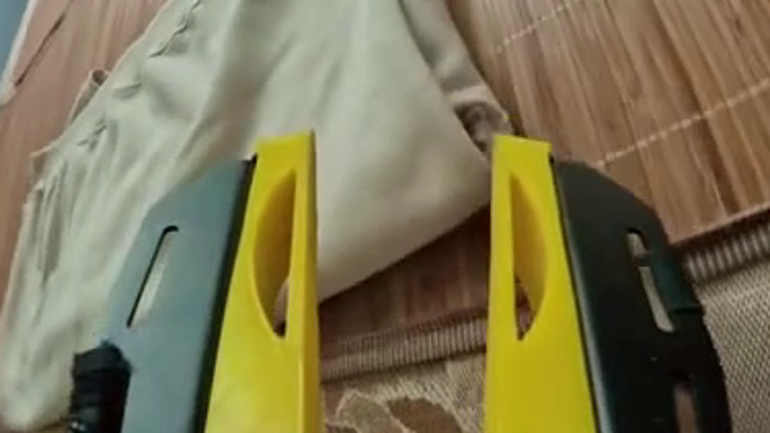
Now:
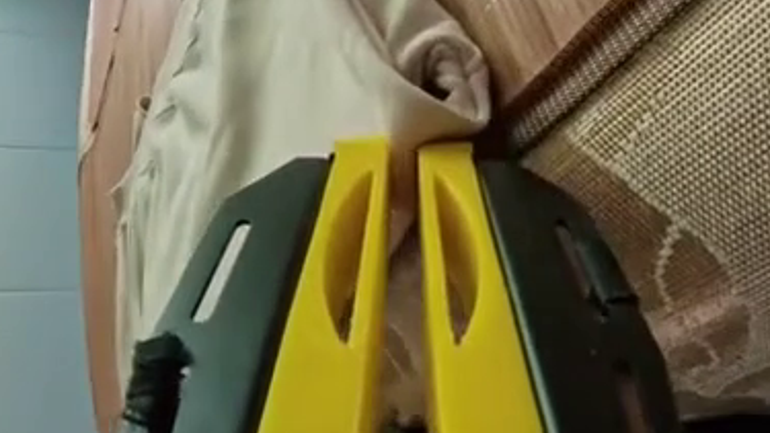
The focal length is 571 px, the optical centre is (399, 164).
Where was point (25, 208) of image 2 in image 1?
out of view
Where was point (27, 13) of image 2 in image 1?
out of view
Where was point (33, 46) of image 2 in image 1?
out of view
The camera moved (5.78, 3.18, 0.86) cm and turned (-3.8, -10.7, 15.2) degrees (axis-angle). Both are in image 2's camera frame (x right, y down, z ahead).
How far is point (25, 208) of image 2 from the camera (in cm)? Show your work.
Same point in image 1: out of view, so can't triangulate
Depth ~ 180.4 cm
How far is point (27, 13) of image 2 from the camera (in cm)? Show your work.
Same point in image 1: out of view, so can't triangulate
Depth ~ 212.5 cm
